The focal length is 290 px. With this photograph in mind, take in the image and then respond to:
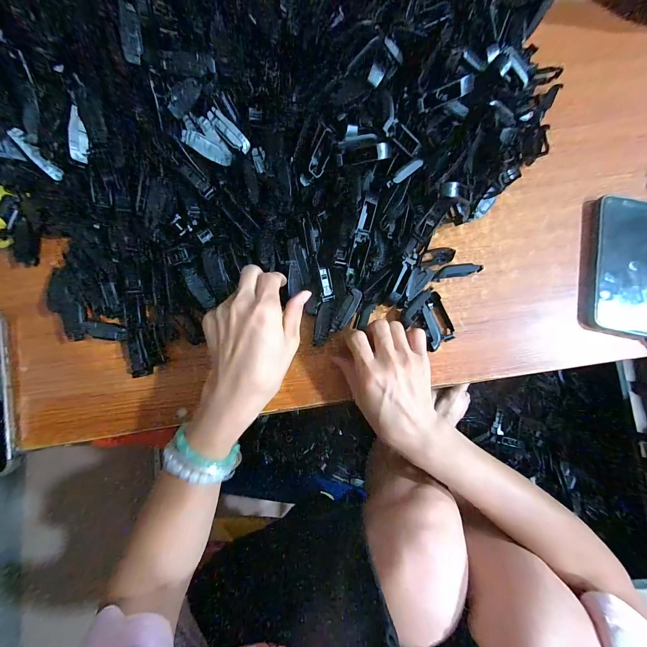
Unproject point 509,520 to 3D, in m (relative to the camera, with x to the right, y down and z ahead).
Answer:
(0.159, 0.170, 0.246)

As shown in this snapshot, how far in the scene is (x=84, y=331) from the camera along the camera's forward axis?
0.993 ft

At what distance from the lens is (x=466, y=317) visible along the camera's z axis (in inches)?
12.96

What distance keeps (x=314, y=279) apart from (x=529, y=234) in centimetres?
27.1

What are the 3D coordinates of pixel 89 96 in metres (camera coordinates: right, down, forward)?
(-0.220, -0.214, 0.269)

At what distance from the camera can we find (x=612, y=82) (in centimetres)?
38.9

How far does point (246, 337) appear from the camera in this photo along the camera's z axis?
21.5 centimetres

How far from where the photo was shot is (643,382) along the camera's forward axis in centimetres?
69.9

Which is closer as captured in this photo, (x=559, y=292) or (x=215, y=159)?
(x=215, y=159)

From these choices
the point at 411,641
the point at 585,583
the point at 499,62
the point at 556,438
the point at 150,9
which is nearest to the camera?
the point at 411,641

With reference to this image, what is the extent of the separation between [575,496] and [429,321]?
661 mm

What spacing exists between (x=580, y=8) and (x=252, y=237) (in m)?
0.565

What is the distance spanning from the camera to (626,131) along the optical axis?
14.76 inches

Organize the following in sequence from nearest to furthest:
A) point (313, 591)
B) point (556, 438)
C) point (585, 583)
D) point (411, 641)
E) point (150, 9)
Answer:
1. point (411, 641)
2. point (585, 583)
3. point (150, 9)
4. point (313, 591)
5. point (556, 438)

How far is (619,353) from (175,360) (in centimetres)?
48.8

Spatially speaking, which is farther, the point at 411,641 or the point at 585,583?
the point at 585,583

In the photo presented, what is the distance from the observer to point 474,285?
0.336 metres

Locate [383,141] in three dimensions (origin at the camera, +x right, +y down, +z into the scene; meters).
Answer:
(0.061, -0.185, 0.292)

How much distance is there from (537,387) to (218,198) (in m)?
0.761

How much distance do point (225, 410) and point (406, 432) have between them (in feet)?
0.504

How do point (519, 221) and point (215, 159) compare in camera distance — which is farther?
point (519, 221)

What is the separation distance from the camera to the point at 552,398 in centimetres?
65.8

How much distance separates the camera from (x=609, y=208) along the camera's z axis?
33.6 centimetres
